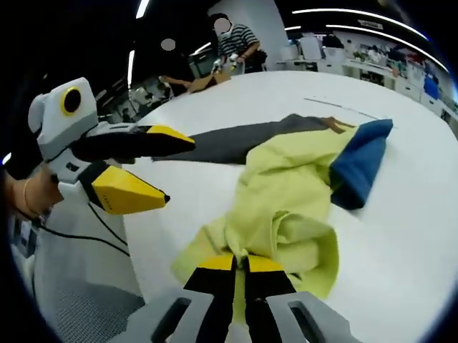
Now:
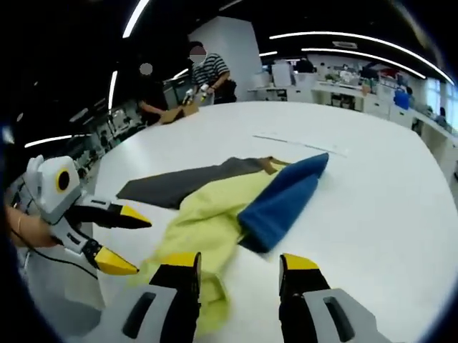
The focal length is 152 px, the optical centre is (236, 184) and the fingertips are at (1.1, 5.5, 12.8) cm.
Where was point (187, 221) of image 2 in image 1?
[274, 169]
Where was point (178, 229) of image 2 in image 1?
[264, 178]
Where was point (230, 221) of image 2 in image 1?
[318, 173]
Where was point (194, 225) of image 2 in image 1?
[282, 174]
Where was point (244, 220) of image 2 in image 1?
[338, 170]
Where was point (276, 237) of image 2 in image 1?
[366, 194]
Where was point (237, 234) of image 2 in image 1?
[328, 187]
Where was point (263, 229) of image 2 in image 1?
[357, 183]
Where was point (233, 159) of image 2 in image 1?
[294, 116]
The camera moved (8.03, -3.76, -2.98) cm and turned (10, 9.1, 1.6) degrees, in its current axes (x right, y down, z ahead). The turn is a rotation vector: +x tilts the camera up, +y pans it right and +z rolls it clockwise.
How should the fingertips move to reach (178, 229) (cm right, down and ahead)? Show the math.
Match in image 1: (264, 178)
Lens distortion: too large to triangulate
Depth ≈ 18.4 cm
Right of the camera ≈ -7.7 cm
Down from the camera ≈ 6.1 cm
Offset = (right, down, depth) - fingertips = (-7.7, 6.1, 18.4) - (1.1, 5.5, 12.8) = (-8.8, 0.6, 5.6) cm
Would the fingertips close on that exact spot? no
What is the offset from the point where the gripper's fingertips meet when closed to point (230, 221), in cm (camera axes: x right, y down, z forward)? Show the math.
Match in image 1: (318, 173)
Lens distortion: too large to triangulate
Depth ≈ 20.3 cm
Right of the camera ≈ -0.9 cm
Down from the camera ≈ 5.2 cm
Offset = (right, down, depth) - fingertips = (-0.9, 5.2, 20.3) - (1.1, 5.5, 12.8) = (-2.0, -0.3, 7.5) cm
Would the fingertips close on that exact spot? no
